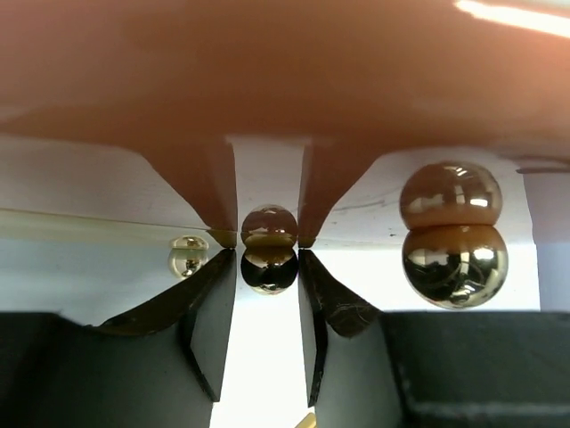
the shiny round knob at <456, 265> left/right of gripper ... right
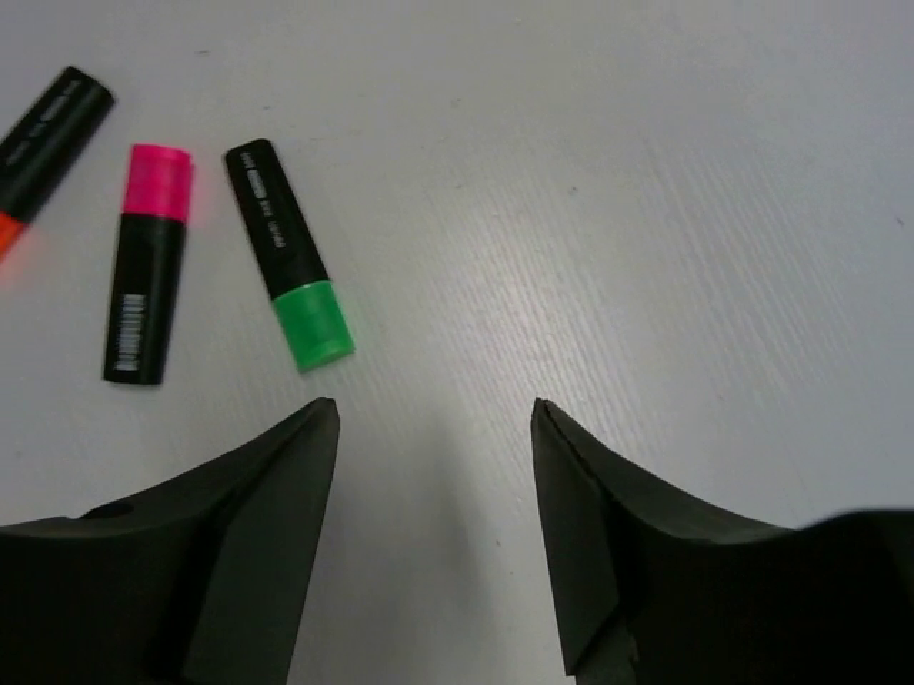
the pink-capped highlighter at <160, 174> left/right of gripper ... left
